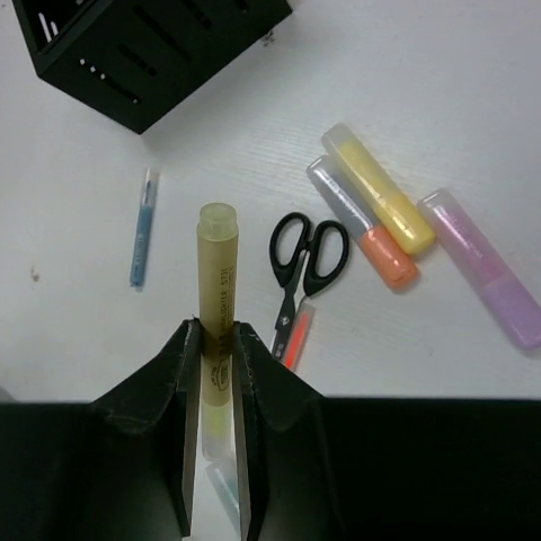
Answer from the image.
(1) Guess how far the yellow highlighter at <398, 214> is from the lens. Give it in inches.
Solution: 12.3 inches
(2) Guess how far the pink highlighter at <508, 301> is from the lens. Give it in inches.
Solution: 10.8 inches
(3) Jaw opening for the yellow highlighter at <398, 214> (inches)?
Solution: 0.9 inches
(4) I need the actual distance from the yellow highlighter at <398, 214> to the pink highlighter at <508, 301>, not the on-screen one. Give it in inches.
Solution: 3.5 inches
